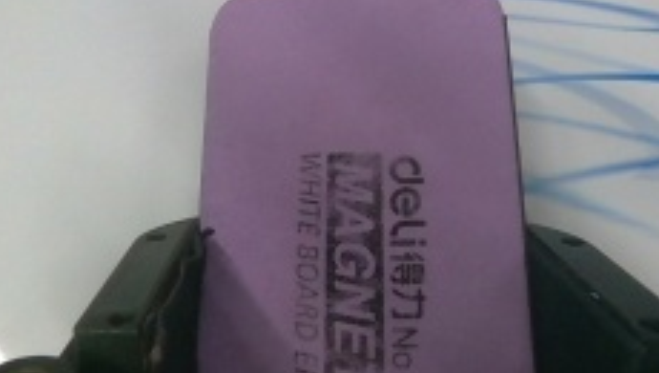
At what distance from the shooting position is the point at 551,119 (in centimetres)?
13.6

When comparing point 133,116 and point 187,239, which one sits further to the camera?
point 133,116

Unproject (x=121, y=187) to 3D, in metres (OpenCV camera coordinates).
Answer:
(-0.044, 0.000, 0.129)

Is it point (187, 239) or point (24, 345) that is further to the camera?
point (24, 345)

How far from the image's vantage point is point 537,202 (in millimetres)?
130

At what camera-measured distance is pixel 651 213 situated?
0.130 meters

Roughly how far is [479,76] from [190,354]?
5.6cm

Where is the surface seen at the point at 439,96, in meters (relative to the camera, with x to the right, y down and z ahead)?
(0.016, -0.013, 0.091)

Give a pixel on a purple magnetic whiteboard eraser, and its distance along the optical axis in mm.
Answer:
(362, 251), 85 mm

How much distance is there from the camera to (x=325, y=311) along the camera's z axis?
0.083 meters

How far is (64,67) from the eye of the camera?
0.138m

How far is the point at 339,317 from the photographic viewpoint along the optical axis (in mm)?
82

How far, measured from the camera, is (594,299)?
0.248 ft

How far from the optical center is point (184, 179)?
13.0cm

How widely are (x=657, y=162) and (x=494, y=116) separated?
0.063 meters

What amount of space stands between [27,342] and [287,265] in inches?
2.59

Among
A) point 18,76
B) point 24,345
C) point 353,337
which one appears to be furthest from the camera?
point 18,76

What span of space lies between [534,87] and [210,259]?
0.281 ft
